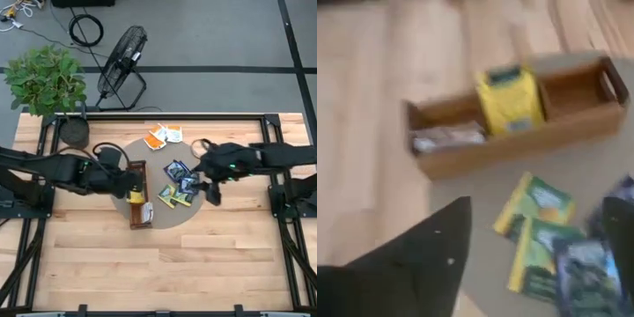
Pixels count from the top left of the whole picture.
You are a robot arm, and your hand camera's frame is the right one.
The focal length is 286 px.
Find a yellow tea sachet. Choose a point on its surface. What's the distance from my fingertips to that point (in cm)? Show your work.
Where the fingertips would meet: at (541, 208), depth ≈ 10.9 cm
Yellow tea sachet: at (509, 99), depth ≈ 33.3 cm
Forward = object depth - fingertip depth = 33.3 - 10.9 = 22.4 cm
Right of the fingertips ≈ -1.5 cm
Down from the fingertips ≈ -9.0 cm
Total distance = √(forward² + right² + down²) = √(22.4² + (-1.5)² + (-9.0)²) = 24.2 cm
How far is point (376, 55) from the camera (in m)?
0.45
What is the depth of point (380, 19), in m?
0.49
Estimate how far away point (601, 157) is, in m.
0.34
